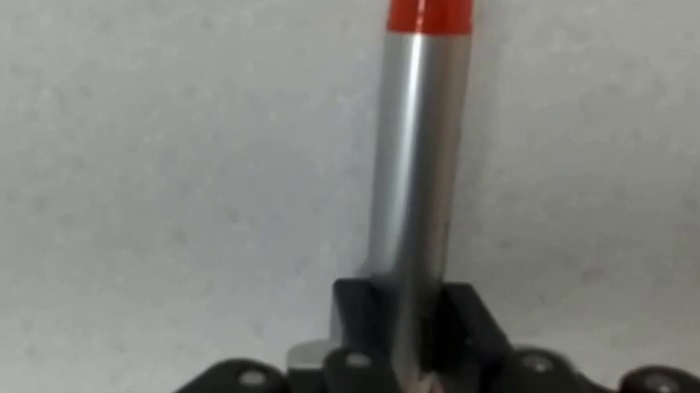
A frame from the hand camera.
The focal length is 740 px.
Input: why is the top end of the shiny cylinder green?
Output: it's red, not green
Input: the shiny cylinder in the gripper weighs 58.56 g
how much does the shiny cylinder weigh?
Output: 58.56 g
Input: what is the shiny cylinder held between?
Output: the black gripper fingers
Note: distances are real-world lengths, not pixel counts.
Input: Distance between pixel (432, 157) and pixel (643, 63) please
Output: approx. 2.0 inches
Input: distance camera the marker at (422, 145)
Output: approx. 6.1 inches
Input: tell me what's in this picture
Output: a black gripper is holding a silver, marker-like cylinder with a red end over a light grey speckled surface.
Input: Has pixel (548, 131) got more than 10 inches of space between it and the camera? (Y/N)
Output: N
